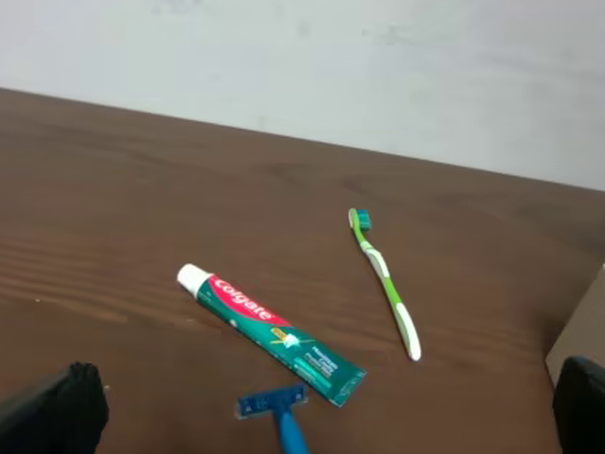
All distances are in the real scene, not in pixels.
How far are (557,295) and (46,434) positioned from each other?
43.3 centimetres

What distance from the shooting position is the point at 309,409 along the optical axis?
0.286 metres

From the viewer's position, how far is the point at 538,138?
58.7cm

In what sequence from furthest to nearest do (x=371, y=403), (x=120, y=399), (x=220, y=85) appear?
(x=220, y=85) > (x=371, y=403) > (x=120, y=399)

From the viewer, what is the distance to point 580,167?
0.606 metres

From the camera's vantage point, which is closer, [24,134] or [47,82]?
[24,134]

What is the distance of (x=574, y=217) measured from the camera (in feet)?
1.800

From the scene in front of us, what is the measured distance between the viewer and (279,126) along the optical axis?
1.994 ft

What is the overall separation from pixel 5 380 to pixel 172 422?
9.8cm

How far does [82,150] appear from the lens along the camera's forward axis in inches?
19.93

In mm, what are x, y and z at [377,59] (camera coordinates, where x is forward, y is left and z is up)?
(550, -88, 197)

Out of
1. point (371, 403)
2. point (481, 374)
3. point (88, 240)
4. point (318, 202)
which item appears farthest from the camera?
point (318, 202)

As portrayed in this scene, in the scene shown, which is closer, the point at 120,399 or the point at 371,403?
the point at 120,399

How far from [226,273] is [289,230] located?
84 millimetres

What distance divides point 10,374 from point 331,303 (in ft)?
0.689

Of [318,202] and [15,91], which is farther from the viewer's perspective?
[15,91]

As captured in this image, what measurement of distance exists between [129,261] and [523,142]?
1.604 ft

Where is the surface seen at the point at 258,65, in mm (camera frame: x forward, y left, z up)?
(565, 52, 193)

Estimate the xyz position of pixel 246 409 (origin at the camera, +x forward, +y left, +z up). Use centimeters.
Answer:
(27.6, 3.2, -10.5)

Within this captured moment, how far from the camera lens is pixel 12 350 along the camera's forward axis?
0.953 feet

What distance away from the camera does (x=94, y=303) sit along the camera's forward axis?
33.1 cm

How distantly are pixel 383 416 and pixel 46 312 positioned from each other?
0.743 ft

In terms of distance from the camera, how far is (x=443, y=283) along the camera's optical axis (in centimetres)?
40.6
